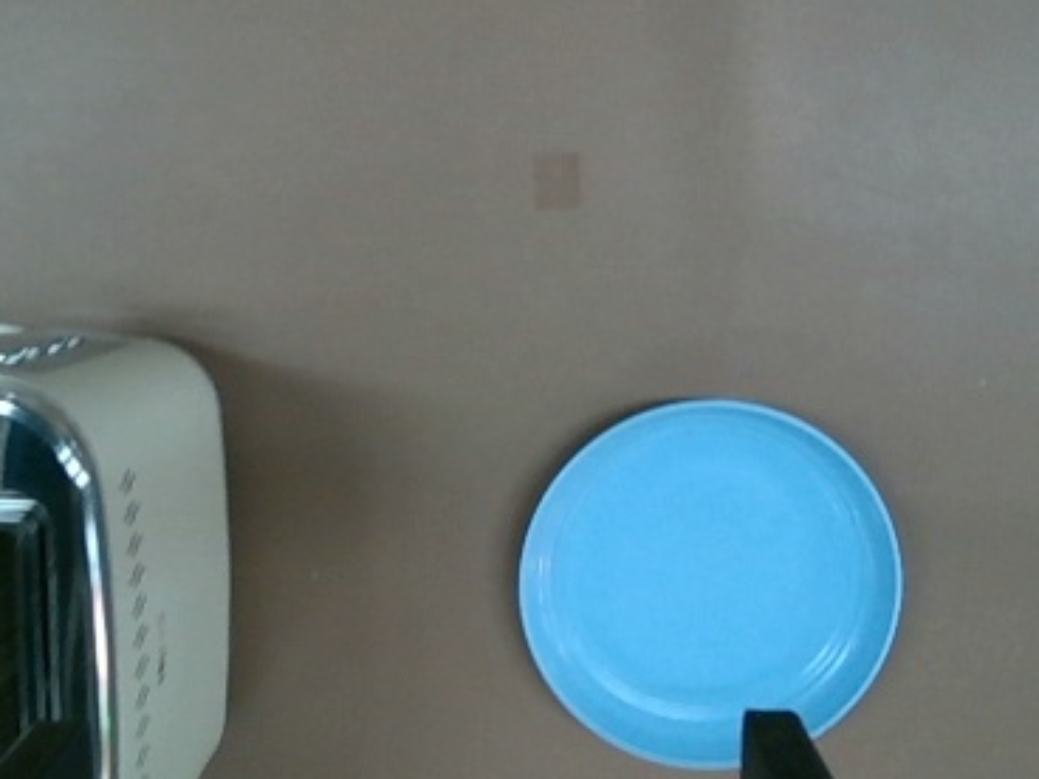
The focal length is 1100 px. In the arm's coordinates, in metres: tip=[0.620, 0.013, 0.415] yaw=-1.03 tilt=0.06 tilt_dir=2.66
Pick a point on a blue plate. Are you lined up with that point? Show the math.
Blue plate: at (707, 580)
Going straight down, the gripper lands at: (514, 346)
Gap right in the picture: about 0.101 m
Gap up in the picture: about -0.126 m
Picture right, in the arm's axes = (cos(yaw), sin(yaw)) = (cos(-1.03), sin(-1.03)) = (0.515, -0.857)
Picture up, in the arm's axes = (-sin(yaw), cos(yaw)) = (0.857, 0.515)
Move = gap right * picture right + gap up * picture up = 0.101 * (0.515, -0.857) + (-0.126) * (0.857, 0.515) = (-0.056, -0.151) m
New position = tip + move = (0.620, 0.013) + (-0.056, -0.151) = (0.564, -0.138) m
Distance to move = sqrt((-0.056)^2 + (-0.151)^2) = 0.161 m
Lined up (within 0.02 m)? 0.161 >= 0.02, so no
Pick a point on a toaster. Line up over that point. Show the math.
Toaster: at (38, 467)
Going straight down, the gripper lands at: (514, 346)
Gap right in the picture: about -0.174 m
Gap up in the picture: about -0.017 m
Picture right, in the arm's axes = (cos(yaw), sin(yaw)) = (cos(-1.03), sin(-1.03)) = (0.515, -0.857)
Picture up, in the arm's axes = (-sin(yaw), cos(yaw)) = (0.857, 0.515)
Move = gap right * picture right + gap up * picture up = -0.174 * (0.515, -0.857) + (-0.017) * (0.857, 0.515) = (-0.104, 0.140) m
New position = tip + move = (0.620, 0.013) + (-0.104, 0.140) = (0.516, 0.153) m
Distance to move = sqrt((-0.104)^2 + 0.140^2) = 0.174 m
Lined up already (within 0.02 m)? 0.174 >= 0.02, so no
